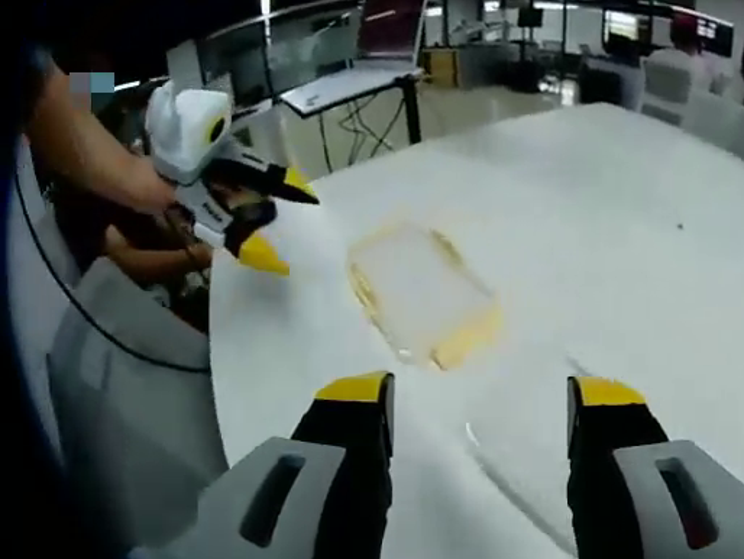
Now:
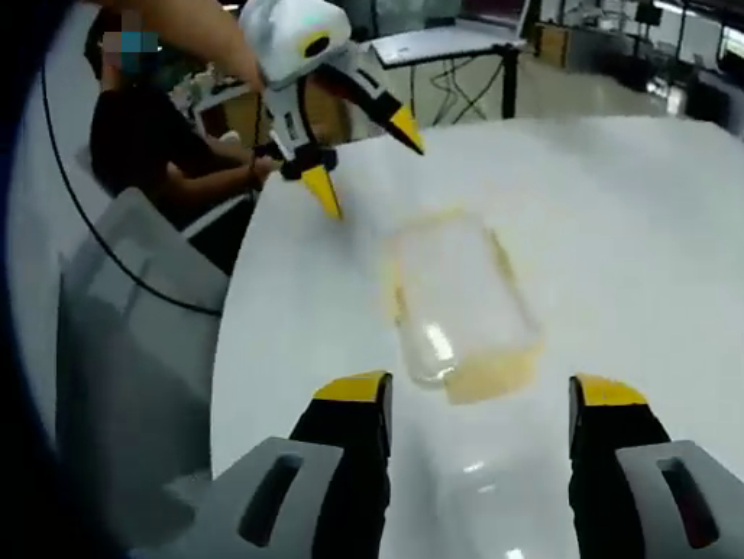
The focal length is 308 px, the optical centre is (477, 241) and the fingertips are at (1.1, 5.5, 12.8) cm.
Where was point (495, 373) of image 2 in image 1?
[466, 337]
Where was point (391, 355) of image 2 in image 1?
[376, 347]
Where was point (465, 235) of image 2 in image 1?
[411, 239]
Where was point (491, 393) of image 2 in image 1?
[467, 354]
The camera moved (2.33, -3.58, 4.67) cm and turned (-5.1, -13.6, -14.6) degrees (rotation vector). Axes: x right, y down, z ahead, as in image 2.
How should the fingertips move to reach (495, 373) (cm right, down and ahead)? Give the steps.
Same point in image 1: (466, 337)
Lens distortion: too large to triangulate
Estimated depth: about 20.7 cm
Right of the camera: about 1.3 cm
Down from the camera: about 9.5 cm
From the fingertips = (right, down, depth) - fingertips = (1.3, 9.5, 20.7) - (1.1, 5.5, 12.8) = (0.2, 4.0, 7.9) cm
Between the fingers? no
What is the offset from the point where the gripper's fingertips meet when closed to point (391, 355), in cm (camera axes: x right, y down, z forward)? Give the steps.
Same point in image 1: (376, 347)
Lens distortion: small
Corrected for the turn = (376, 347) rotated by (5.1, 13.6, 14.6) degrees = (435, 295)
Disparity in y = 295 - 355 = -60 px
Pixels from centre = 295 - 241 = 54 px
Depth = (focal length * move down - pixels from centre * move ahead) / disparity = (308 * (-3.58) - 54 * 4.67) / (-60) = (-1102.64 - 252.18) / (-60) = -1354.82 / (-60) = 22.6 cm
Right of the camera: about -6.8 cm
Down from the camera: about 9.0 cm
From the fingertips = (right, down, depth) - fingertips = (-6.8, 9.0, 22.6) - (1.1, 5.5, 12.8) = (-7.9, 3.5, 9.8) cm
Between the fingers? no
